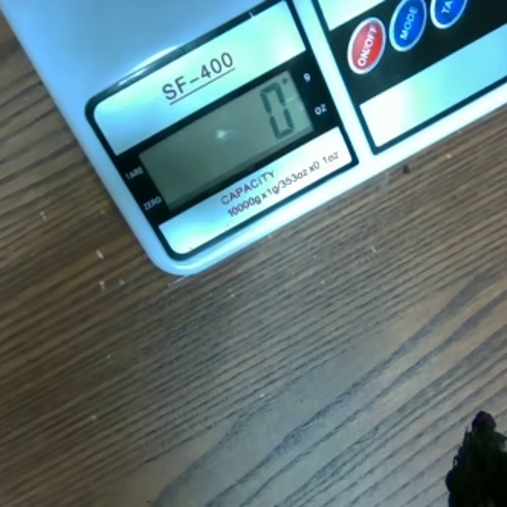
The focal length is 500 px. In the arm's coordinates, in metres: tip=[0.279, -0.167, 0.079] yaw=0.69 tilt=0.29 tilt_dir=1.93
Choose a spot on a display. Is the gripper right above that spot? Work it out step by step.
Display: at (220, 145)
Spot straight below the gripper: (205, 323)
Error right in the image ≈ 0.003 m
Error up in the image ≈ 0.062 m
Image right, in the arm's axes = (cos(yaw), sin(yaw)) = (cos(0.69), sin(0.69)) = (0.771, 0.637)
Image up, in the arm's axes = (-sin(yaw), cos(yaw)) = (-0.637, 0.771)
Move = error right * image right + error up * image up = 0.003 * (0.771, 0.637) + 0.062 * (-0.637, 0.771) = (-0.037, 0.050) m
Goal = tip + move = (0.279, -0.167) + (-0.037, 0.050) = (0.242, -0.117) m
Distance to move = sqrt((-0.037)^2 + 0.050^2) = 0.062 m
Lined up (within 0.02 m)? 0.062 >= 0.02, so no
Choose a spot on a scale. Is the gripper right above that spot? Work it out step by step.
Scale: at (240, 104)
Spot straight below the gripper: (205, 323)
Error right in the image ≈ 0.009 m
Error up in the image ≈ 0.074 m
Image right, in the arm's axes = (cos(yaw), sin(yaw)) = (cos(0.69), sin(0.69)) = (0.771, 0.637)
Image up, in the arm's axes = (-sin(yaw), cos(yaw)) = (-0.637, 0.771)
Move = error right * image right + error up * image up = 0.009 * (0.771, 0.637) + 0.074 * (-0.637, 0.771) = (-0.040, 0.063) m
Goal = tip + move = (0.279, -0.167) + (-0.040, 0.063) = (0.239, -0.104) m
Distance to move = sqrt((-0.040)^2 + 0.063^2) = 0.075 m
Lined up (within 0.02 m)? 0.075 >= 0.02, so no
